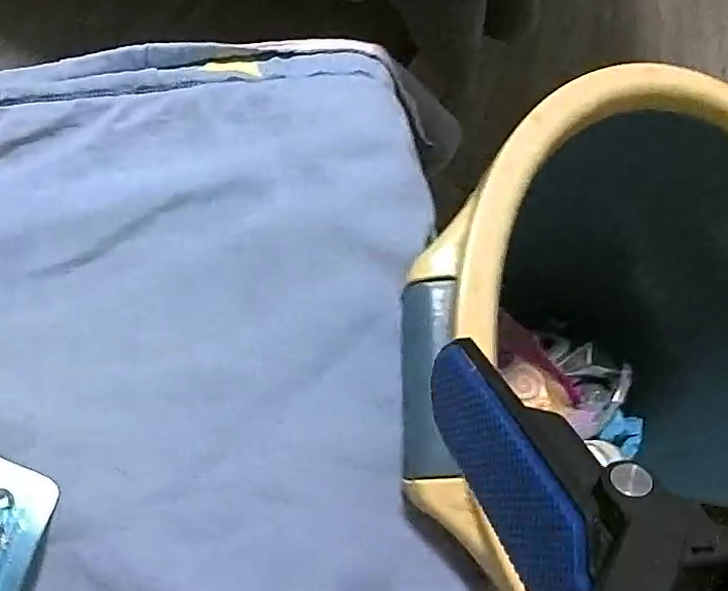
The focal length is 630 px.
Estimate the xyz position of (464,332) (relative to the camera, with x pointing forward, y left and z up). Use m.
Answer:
(0.202, -0.033, -0.012)

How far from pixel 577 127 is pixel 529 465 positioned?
0.194 m

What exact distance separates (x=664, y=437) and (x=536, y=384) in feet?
0.406

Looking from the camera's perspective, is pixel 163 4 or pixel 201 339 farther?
pixel 163 4

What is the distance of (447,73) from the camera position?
0.474m

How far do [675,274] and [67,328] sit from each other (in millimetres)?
342

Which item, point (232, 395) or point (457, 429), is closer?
point (457, 429)

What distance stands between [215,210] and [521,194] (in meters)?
0.113

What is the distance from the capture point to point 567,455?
89 mm

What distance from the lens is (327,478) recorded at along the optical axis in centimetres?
20.8

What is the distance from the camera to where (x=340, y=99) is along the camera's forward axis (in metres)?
0.252

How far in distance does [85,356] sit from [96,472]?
41 millimetres

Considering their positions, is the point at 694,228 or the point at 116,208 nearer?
the point at 116,208

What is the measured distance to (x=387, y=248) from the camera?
234 millimetres

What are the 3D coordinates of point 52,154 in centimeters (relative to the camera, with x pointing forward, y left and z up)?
(21.9, 12.0, 5.4)

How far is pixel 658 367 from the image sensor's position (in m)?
0.414

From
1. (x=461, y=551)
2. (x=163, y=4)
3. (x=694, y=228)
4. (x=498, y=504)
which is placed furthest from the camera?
(x=163, y=4)

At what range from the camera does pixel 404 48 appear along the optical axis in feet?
1.643

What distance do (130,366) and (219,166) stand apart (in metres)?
0.082

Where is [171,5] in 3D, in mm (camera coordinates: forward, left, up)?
(535, 175, 275)

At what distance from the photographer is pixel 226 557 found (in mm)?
194

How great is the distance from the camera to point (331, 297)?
22.5 centimetres

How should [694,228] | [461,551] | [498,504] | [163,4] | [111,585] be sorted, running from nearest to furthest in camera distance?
[498,504], [111,585], [461,551], [694,228], [163,4]
